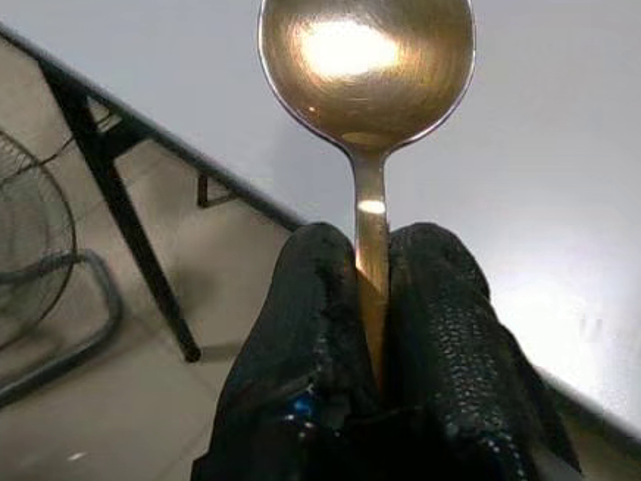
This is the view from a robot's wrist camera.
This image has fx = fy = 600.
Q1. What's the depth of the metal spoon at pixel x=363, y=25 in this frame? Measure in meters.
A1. 0.117 meters.

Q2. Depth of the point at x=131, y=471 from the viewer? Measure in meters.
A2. 0.845 meters.

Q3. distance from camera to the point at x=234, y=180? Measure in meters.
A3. 0.255 meters.

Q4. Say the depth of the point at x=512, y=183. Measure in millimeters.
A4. 236 millimeters.

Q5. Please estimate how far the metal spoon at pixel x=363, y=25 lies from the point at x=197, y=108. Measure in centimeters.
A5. 18.7 centimeters.

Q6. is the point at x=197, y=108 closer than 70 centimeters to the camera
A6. Yes.

